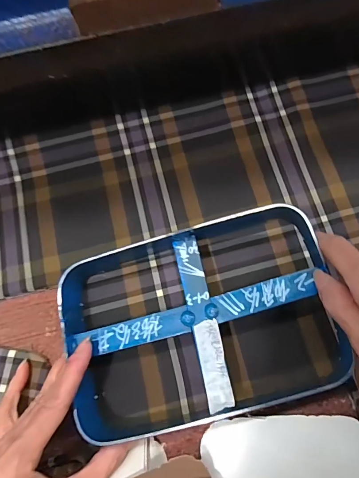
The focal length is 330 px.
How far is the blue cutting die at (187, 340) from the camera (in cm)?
25.6
